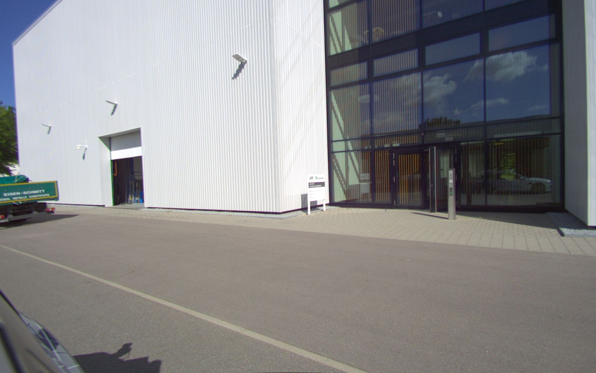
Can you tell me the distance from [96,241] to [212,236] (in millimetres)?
3294

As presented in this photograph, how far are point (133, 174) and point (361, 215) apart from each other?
61.6 feet

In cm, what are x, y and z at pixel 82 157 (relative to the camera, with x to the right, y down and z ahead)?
(-1430, -183, 2103)

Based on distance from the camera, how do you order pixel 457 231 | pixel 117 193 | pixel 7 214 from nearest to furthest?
pixel 457 231 → pixel 7 214 → pixel 117 193

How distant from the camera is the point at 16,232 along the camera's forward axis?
1136 cm

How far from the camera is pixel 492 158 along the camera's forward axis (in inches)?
428

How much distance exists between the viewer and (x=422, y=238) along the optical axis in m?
6.80

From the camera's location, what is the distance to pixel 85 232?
1039 centimetres

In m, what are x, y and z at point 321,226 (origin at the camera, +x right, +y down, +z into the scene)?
(0.82, 1.17, 9.10)

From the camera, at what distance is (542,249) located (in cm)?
548

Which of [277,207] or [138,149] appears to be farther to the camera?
[138,149]

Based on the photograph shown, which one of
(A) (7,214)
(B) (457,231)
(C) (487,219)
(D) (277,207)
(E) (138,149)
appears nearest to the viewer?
(B) (457,231)

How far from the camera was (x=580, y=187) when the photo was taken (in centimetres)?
802

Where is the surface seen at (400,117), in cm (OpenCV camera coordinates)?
(435, -268, 1260)

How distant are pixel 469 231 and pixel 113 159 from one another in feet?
67.2

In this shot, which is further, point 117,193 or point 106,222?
point 117,193

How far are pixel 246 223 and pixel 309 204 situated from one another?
8.55 ft

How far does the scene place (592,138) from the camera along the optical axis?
21.7 ft

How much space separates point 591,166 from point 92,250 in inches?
459

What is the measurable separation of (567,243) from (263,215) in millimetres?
8652

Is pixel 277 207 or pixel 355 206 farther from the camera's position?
pixel 355 206

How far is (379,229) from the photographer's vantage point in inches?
321

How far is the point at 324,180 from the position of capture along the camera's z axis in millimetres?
12557
